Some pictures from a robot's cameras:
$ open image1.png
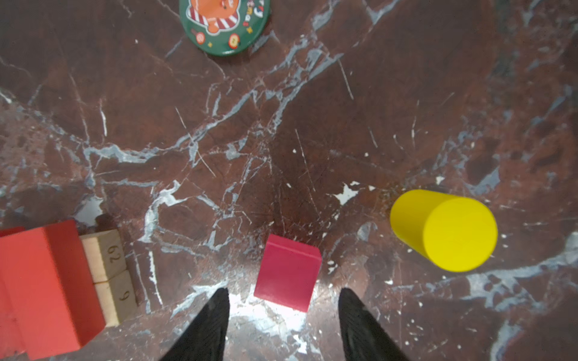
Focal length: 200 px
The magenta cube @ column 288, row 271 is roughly 3.0 cm across.
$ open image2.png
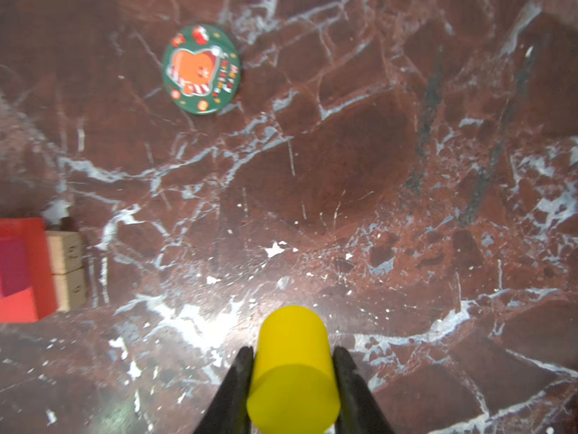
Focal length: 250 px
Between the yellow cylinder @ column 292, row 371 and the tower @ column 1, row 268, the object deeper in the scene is the tower.
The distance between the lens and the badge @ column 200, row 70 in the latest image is 15.0 cm.
